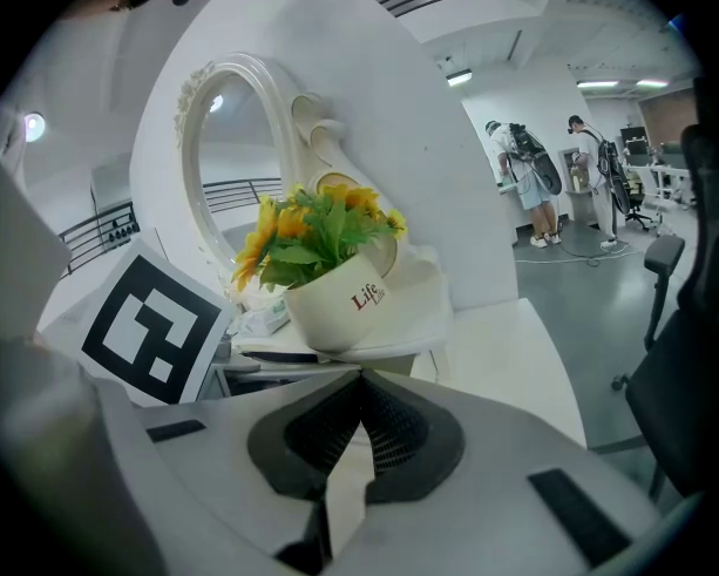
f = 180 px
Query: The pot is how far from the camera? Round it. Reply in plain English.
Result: Approximately 7 in.
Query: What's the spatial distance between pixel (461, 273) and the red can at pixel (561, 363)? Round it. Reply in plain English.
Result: The camera can't see the red can from here.
